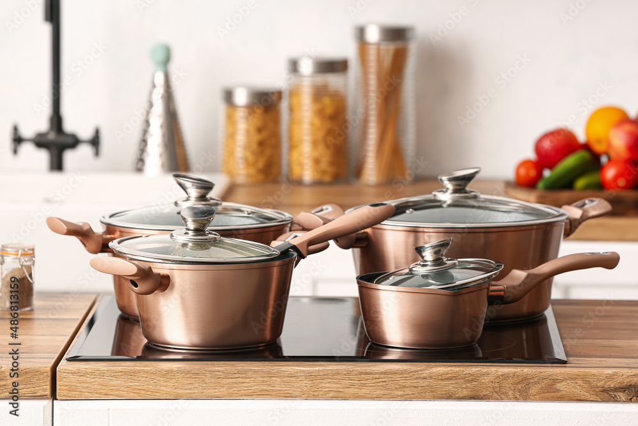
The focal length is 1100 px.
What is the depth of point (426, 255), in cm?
130.1
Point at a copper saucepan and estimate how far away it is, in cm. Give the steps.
Position in the image: (475, 234)
Endpoints: (296, 219), (605, 214)
Apparent span = √((605 − 296)² + (219 − 214)²) = 309 px
Actual span ≈ 39.6 cm
Depth = focal length × actual span ÷ apparent span = 1100 × 39.6 ÷ 309 = 141.0 cm
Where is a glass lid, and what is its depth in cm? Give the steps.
Position in the image: (197, 198)
Endpoints: (103, 217), (291, 215)
Apparent span = √((291 − 103)² + (217 − 215)²) = 188 px
Actual span ≈ 24.2 cm
Depth = focal length × actual span ÷ apparent span = 1100 × 24.2 ÷ 188 = 141.6 cm
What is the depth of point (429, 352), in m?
1.300
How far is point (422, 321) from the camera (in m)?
1.282
